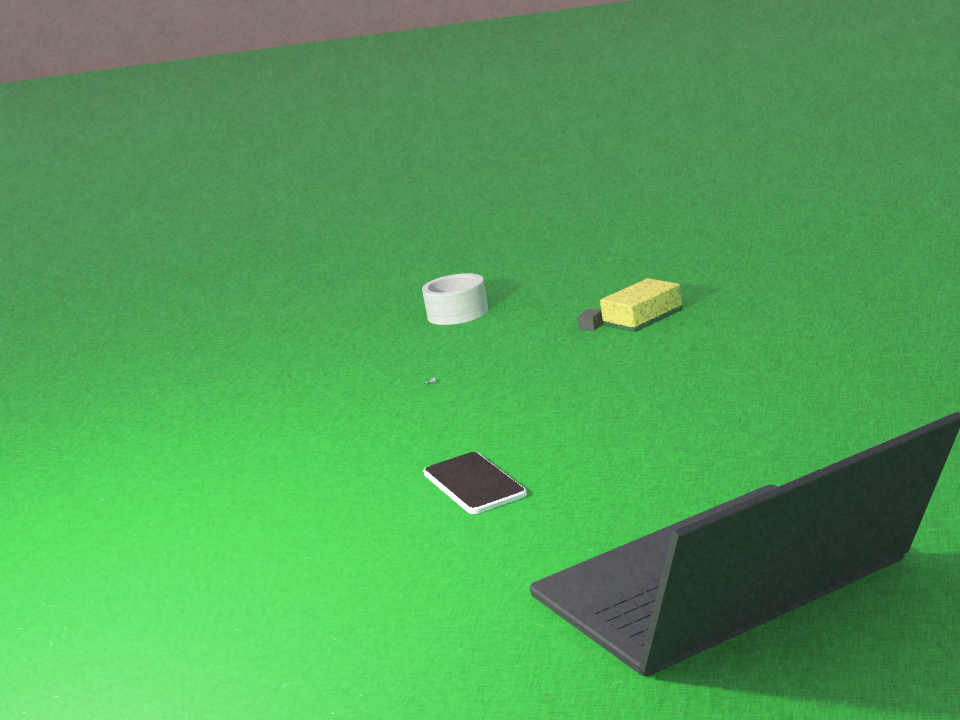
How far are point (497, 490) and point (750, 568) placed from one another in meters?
0.472

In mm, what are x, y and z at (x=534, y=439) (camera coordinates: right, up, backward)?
(65, -95, -1896)

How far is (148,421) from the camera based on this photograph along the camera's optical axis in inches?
85.62

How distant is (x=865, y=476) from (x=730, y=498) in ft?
1.114

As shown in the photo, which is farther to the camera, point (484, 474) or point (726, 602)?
point (484, 474)

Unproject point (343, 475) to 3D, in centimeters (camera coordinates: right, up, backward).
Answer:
(-16.3, -13.8, -189.0)

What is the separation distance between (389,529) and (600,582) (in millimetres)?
304

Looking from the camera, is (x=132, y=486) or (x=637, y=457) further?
(x=132, y=486)

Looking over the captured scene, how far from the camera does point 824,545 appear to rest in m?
1.382

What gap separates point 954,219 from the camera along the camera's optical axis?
2418 mm

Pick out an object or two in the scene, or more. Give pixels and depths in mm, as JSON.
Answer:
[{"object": "laptop", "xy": [753, 554], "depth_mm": 1323}, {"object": "sponge", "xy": [641, 305], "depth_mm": 2184}]

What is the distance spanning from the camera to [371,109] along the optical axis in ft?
13.300

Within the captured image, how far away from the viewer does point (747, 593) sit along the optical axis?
4.483ft

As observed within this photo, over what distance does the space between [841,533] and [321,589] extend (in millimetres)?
544

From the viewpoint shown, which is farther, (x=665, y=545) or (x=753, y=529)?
(x=665, y=545)

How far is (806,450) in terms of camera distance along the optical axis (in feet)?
5.718

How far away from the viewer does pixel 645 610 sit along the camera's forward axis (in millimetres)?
1454

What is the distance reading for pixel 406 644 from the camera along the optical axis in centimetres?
149.2
